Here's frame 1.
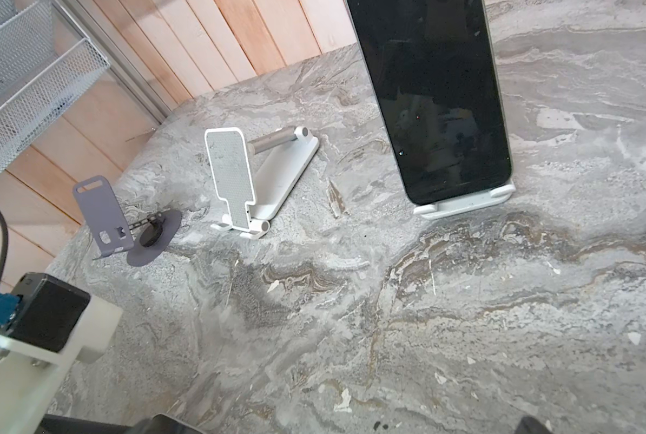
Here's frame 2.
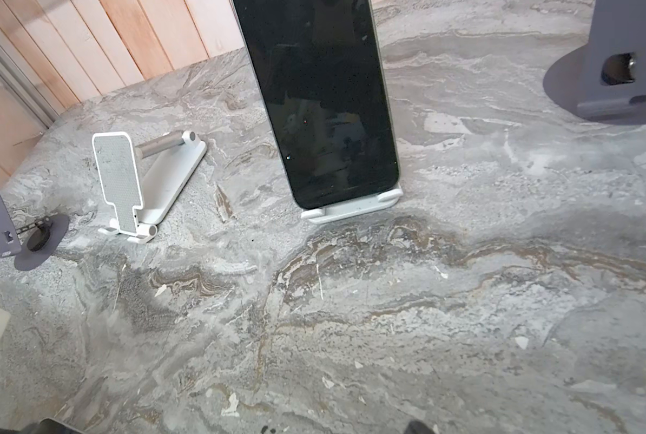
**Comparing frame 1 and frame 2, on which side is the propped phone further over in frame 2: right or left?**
Left.

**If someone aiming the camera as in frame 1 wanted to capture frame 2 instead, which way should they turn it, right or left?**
Right.

